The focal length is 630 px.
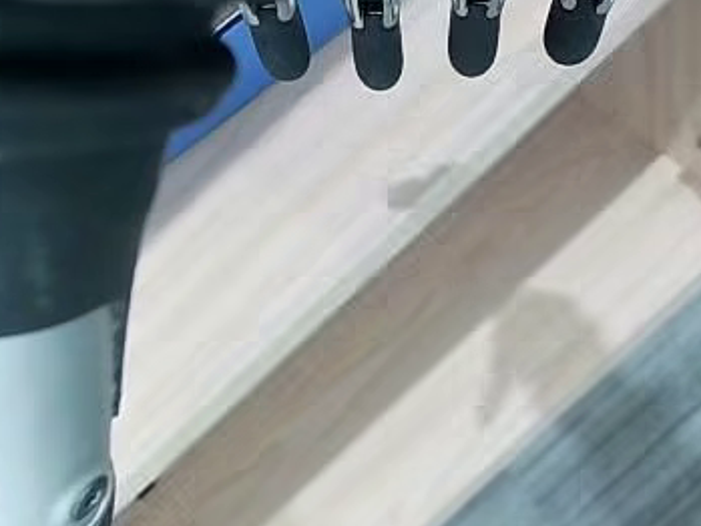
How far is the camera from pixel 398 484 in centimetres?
60.6

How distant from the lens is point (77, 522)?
0.086 metres

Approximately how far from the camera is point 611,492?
23.36 inches

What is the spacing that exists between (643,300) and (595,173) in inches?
5.16

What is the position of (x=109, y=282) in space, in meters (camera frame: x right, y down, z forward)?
(-0.025, 0.002, 0.066)

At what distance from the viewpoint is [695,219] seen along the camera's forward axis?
56.5 centimetres

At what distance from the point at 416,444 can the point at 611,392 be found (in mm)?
191

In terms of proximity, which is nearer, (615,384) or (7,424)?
(7,424)

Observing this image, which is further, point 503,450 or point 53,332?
point 503,450

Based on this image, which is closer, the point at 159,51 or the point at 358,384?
the point at 159,51

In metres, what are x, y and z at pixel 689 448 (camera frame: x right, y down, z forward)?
(0.302, 0.164, 0.578)

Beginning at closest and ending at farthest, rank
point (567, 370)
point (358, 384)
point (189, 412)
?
point (189, 412), point (567, 370), point (358, 384)

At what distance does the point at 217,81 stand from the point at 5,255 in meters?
0.025

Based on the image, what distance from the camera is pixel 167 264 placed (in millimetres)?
315

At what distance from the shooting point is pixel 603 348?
569mm

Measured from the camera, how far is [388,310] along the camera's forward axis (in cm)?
65.8

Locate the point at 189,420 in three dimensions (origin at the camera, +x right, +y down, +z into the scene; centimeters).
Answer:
(-6.9, 6.7, 28.0)

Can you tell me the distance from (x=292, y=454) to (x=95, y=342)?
0.612 metres

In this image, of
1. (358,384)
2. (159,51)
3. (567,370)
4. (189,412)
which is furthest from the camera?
(358,384)

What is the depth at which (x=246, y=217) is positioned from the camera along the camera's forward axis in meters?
0.306

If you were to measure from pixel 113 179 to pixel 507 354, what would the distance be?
574 mm

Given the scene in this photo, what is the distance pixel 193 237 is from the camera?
31.5cm

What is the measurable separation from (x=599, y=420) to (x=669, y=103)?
0.299 m
